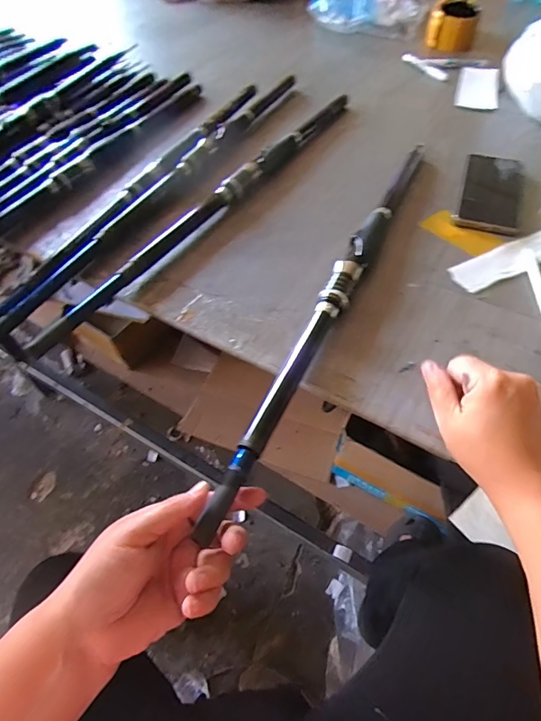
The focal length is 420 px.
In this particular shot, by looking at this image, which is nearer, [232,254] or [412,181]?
[232,254]

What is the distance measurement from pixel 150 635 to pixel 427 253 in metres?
0.446

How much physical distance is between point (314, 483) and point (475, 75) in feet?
2.922

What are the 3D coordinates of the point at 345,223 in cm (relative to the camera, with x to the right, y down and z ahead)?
(9.4, -17.0, 52.2)

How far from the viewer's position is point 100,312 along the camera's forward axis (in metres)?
1.011

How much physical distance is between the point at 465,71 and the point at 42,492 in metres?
1.372

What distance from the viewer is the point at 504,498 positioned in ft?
0.915

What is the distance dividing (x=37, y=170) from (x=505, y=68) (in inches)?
29.86

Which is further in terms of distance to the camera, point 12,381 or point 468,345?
point 12,381

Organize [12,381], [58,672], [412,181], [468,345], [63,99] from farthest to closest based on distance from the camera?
[12,381]
[63,99]
[412,181]
[468,345]
[58,672]

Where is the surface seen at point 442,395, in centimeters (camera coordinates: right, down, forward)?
(13.2, 2.7, 32.3)

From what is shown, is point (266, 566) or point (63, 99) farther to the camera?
point (266, 566)

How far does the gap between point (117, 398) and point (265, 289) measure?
96.7 centimetres

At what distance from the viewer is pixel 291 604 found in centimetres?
97.5

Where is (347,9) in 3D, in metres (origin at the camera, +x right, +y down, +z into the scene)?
(0.164, -0.745, 0.893)

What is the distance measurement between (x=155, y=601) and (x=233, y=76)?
0.857 meters

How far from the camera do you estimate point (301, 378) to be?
36.6 centimetres

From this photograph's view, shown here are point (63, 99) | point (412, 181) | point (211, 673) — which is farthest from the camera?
point (211, 673)

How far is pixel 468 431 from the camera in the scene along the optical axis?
0.967 ft

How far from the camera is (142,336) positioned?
114.6 centimetres

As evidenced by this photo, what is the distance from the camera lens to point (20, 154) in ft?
1.968

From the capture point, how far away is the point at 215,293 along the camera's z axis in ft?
1.480

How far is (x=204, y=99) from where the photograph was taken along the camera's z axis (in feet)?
2.450
